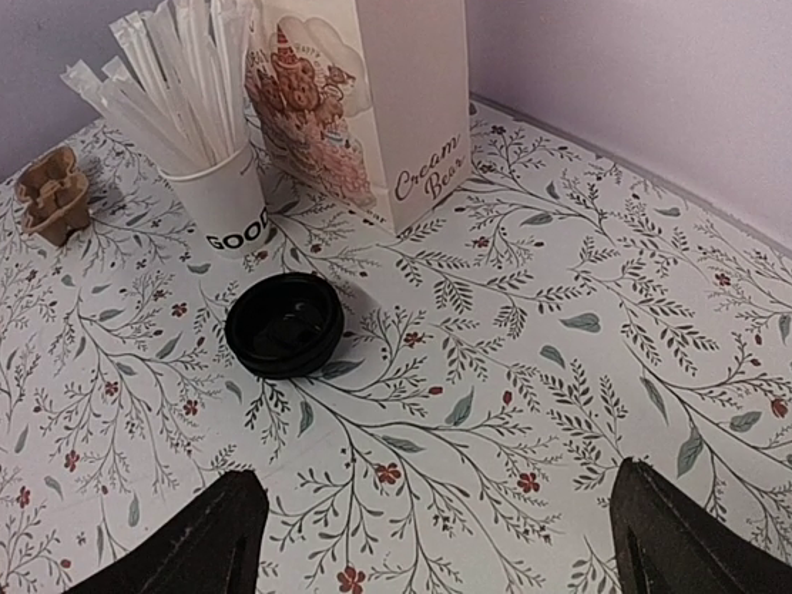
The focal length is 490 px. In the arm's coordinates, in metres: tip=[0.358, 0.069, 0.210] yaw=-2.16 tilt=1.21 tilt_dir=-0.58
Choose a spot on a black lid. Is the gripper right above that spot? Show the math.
Black lid: pixel (285, 324)
Where the gripper would land: (453, 578)
Error right in the image ≈ -0.123 m
Error up in the image ≈ 0.187 m
Image right, in the arm's axes = (cos(yaw), sin(yaw)) = (cos(-2.16), sin(-2.16)) = (-0.556, -0.831)
Image up, in the arm's axes = (-sin(yaw), cos(yaw)) = (0.831, -0.556)
Move = error right × image right + error up × image up = -0.123 × (-0.556, -0.831) + 0.187 × (0.831, -0.556) = (0.224, -0.002) m
New position = tip + move = (0.358, 0.069) + (0.224, -0.002) = (0.582, 0.067) m
Length of the move = √(0.224² + (-0.002)²) = 0.224 m
Lined up (within 0.02 m)? 0.224 ≥ 0.02, so no
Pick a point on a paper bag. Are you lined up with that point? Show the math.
Paper bag: pixel (358, 66)
Where the gripper would land: (453, 578)
Error right in the image ≈ -0.048 m
Error up in the image ≈ 0.290 m
Image right, in the arm's axes = (cos(yaw), sin(yaw)) = (cos(-2.16), sin(-2.16)) = (-0.556, -0.831)
Image up, in the arm's axes = (-sin(yaw), cos(yaw)) = (0.831, -0.556)
Move = error right × image right + error up × image up = -0.048 × (-0.556, -0.831) + 0.290 × (0.831, -0.556) = (0.268, -0.121) m
New position = tip + move = (0.358, 0.069) + (0.268, -0.121) = (0.626, -0.052) m
Length of the move = √(0.268² + (-0.121)²) = 0.294 m
Lined up (within 0.02 m)? 0.294 ≥ 0.02, so no
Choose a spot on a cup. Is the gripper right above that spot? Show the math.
Cup: pixel (221, 195)
Where the gripper would land: (453, 578)
Error right in the image ≈ -0.178 m
Error up in the image ≈ 0.270 m
Image right, in the arm's axes = (cos(yaw), sin(yaw)) = (cos(-2.16), sin(-2.16)) = (-0.556, -0.831)
Image up, in the arm's axes = (-sin(yaw), cos(yaw)) = (0.831, -0.556)
Move = error right × image right + error up × image up = -0.178 × (-0.556, -0.831) + 0.270 × (0.831, -0.556) = (0.323, -0.002) m
New position = tip + move = (0.358, 0.069) + (0.323, -0.002) = (0.681, 0.067) m
Length of the move = √(0.323² + (-0.002)²) = 0.323 m
Lined up (within 0.02 m)? 0.323 ≥ 0.02, so no
